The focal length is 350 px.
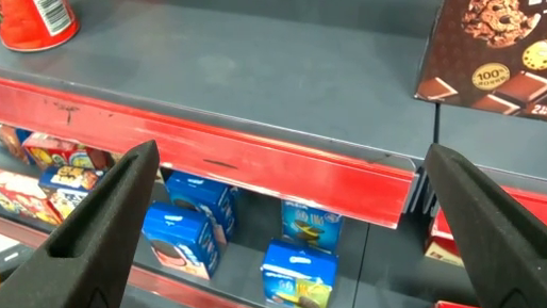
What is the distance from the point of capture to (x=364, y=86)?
0.26m

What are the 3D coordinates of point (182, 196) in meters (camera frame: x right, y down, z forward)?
(-0.138, 0.065, 0.521)

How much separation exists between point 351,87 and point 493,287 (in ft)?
0.62

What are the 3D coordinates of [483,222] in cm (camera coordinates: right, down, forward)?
(5.3, 1.7, 8.8)

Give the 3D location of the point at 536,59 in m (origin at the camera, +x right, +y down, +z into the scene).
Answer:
(0.146, -0.052, 0.193)

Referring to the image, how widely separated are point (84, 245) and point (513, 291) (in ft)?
0.32

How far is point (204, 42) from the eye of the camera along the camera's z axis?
1.019 feet

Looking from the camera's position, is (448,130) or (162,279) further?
(162,279)

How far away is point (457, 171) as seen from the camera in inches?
4.10

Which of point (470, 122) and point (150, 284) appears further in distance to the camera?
point (150, 284)

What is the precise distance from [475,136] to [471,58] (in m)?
0.05

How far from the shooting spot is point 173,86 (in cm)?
26.4

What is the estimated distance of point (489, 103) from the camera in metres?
0.22

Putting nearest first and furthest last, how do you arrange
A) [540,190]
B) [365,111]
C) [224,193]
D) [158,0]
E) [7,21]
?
[540,190]
[365,111]
[7,21]
[158,0]
[224,193]

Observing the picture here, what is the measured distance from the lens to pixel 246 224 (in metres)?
0.62

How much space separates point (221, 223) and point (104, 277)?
0.47 meters

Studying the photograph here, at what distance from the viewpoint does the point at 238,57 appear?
0.957 ft

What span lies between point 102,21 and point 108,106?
0.443 feet

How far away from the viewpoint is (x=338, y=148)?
0.21m

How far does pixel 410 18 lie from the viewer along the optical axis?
0.32m

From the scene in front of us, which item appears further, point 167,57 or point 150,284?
point 150,284

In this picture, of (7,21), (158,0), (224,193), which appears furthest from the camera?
(224,193)

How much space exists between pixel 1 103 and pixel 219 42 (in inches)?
7.85
